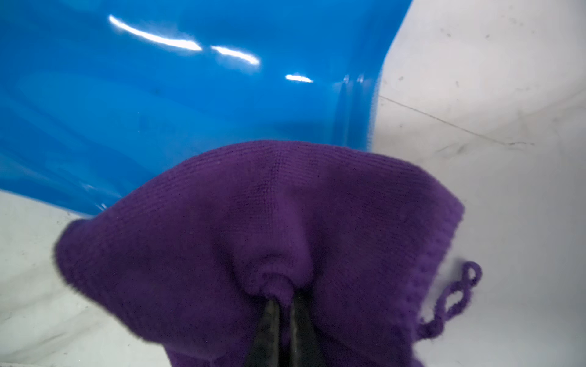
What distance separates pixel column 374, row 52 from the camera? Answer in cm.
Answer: about 12.2 cm
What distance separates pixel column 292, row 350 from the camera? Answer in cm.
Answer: about 6.2 cm
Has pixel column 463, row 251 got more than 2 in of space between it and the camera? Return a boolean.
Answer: true
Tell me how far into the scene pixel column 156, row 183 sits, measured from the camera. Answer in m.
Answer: about 0.072 m
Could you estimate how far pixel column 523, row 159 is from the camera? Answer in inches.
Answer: about 4.6 in
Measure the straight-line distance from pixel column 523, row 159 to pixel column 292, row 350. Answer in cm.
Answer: about 15.8 cm
